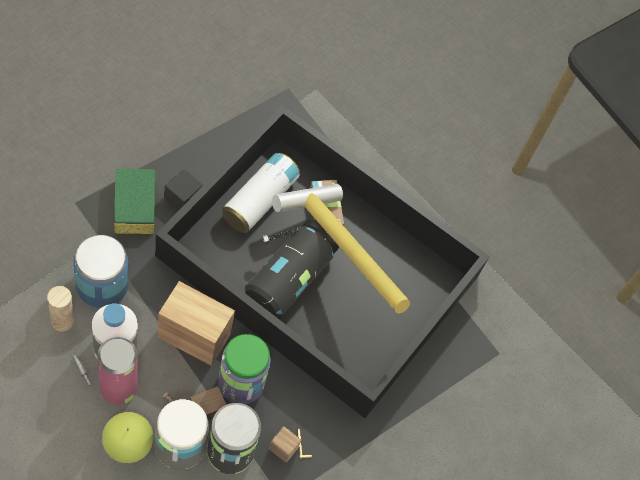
In this image, the depth of the hammer is roughly 1.8 metres.
Measured from the camera, the block at (181, 189) is 1.9 metres away.
